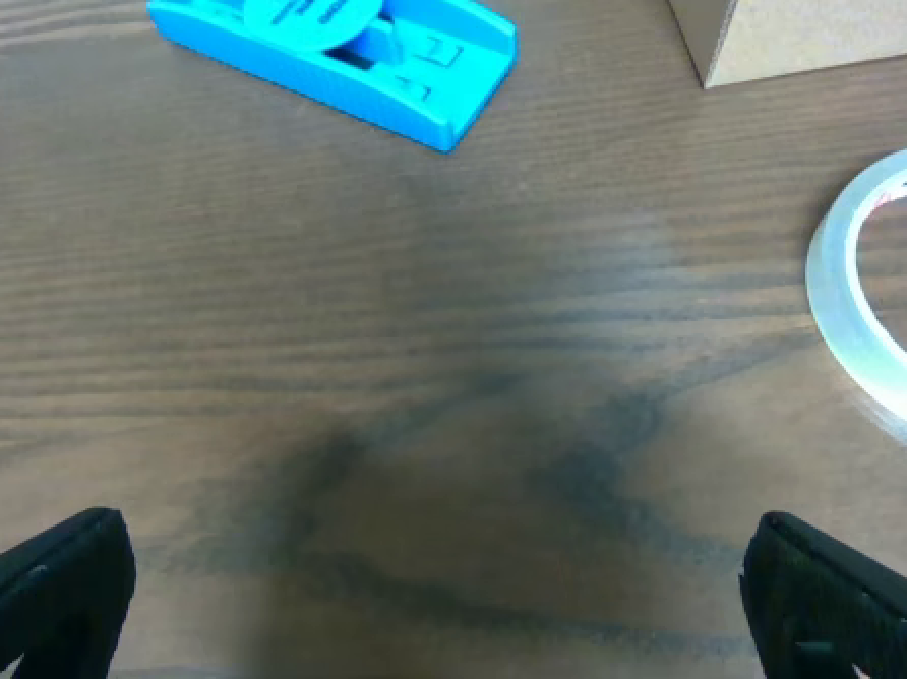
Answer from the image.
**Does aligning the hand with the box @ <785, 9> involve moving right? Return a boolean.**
True

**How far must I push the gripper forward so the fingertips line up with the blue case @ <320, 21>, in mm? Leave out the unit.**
187

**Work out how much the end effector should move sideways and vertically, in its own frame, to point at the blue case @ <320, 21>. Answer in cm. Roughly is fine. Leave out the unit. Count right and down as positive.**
(-4, -6)

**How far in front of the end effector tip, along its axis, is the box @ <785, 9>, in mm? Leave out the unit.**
164

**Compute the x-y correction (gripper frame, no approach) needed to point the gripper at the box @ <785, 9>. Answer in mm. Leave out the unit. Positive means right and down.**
(115, -67)

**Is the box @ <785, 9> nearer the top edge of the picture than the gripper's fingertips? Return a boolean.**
True

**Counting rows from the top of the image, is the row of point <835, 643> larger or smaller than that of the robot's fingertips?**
Larger

